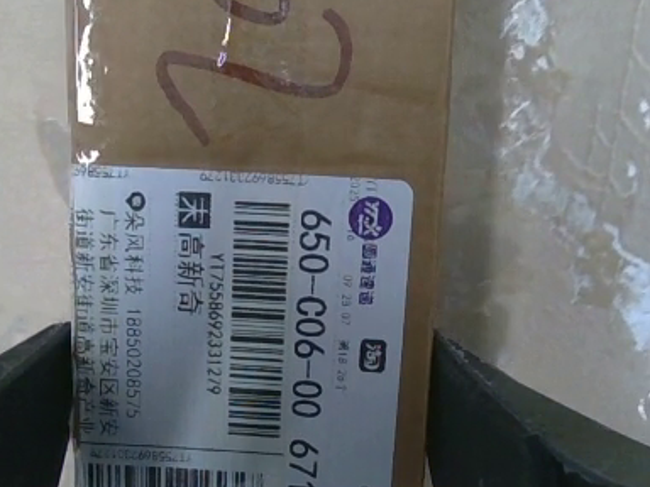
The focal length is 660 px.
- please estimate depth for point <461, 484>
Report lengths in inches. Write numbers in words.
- Five inches
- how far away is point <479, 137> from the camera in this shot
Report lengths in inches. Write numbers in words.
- Seven inches
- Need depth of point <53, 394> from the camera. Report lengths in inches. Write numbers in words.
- Five inches
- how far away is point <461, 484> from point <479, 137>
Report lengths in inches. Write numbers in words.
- Four inches
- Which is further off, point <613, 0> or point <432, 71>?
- Point <613, 0>
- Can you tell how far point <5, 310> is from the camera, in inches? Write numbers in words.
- Nine inches
